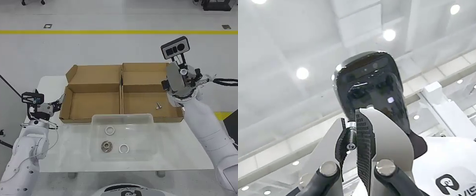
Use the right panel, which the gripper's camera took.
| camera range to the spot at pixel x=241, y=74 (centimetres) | 329.5 |
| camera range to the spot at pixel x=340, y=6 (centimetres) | 325.9 |
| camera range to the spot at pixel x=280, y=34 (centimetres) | 315.5 |
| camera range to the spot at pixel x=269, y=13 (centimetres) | 287.6 |
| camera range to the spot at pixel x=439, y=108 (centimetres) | 458.0 |
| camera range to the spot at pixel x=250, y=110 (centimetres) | 387.5 |
